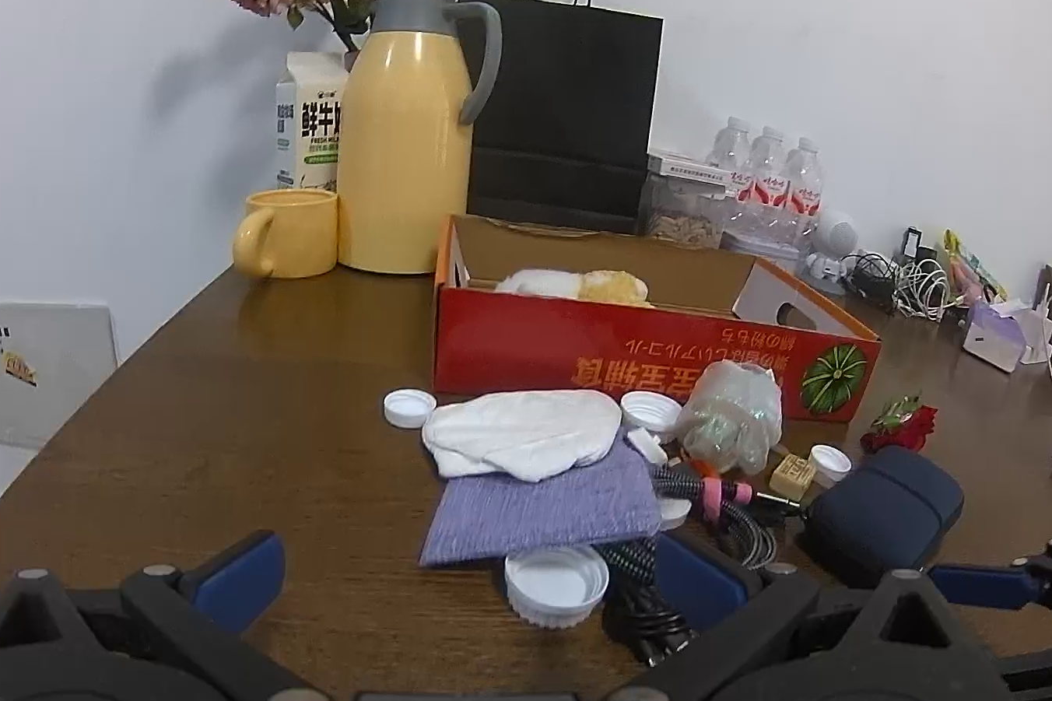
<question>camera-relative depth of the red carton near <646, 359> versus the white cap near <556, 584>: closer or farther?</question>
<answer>farther</answer>
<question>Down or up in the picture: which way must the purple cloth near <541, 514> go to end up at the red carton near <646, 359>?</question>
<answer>up</answer>
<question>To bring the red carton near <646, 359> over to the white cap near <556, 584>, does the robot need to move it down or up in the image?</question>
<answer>down</answer>
